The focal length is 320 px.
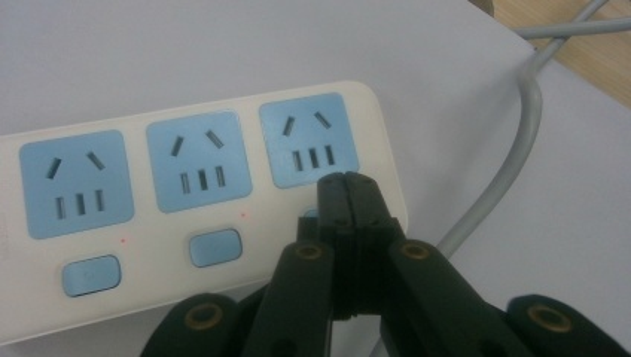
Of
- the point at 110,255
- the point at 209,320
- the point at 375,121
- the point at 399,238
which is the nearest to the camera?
the point at 209,320

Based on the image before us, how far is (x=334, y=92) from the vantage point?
0.431 ft

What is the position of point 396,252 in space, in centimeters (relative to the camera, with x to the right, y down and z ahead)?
(1.8, 1.6, 7.1)

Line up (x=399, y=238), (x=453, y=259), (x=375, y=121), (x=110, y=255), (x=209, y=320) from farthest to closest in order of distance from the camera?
(x=453, y=259) > (x=375, y=121) > (x=110, y=255) > (x=399, y=238) > (x=209, y=320)

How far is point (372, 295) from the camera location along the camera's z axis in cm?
8.0

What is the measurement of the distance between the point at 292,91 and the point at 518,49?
141 mm

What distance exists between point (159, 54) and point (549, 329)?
17.4cm

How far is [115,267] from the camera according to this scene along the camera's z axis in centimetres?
11.1

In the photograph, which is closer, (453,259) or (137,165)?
(137,165)

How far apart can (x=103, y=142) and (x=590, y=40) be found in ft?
0.88

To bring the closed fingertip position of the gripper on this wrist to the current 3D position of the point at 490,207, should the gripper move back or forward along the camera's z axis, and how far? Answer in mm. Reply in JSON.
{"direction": "forward", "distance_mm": 19}

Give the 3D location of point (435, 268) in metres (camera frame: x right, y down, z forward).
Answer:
(0.024, 0.018, 0.065)

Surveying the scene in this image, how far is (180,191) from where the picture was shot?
11.7 centimetres

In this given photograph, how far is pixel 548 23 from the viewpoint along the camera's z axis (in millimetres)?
210

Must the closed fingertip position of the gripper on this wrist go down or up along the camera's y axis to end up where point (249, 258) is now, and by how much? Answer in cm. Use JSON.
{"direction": "down", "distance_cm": 2.3}

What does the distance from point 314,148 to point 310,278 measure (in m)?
0.07

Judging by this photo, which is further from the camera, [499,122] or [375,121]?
[499,122]

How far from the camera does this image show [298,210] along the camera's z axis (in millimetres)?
122

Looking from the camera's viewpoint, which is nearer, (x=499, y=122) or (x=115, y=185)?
(x=115, y=185)

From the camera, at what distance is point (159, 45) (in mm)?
155

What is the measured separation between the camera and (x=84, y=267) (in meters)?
0.11

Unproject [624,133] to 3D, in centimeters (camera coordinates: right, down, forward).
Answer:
(17.7, -2.6, 18.4)

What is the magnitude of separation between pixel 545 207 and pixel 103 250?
204 mm

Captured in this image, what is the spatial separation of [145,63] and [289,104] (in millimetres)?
79

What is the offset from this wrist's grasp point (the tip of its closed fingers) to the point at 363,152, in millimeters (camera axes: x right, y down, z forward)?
(11, -17, 17)

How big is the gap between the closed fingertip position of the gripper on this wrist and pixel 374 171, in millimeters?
24

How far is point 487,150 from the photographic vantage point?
17.1 cm
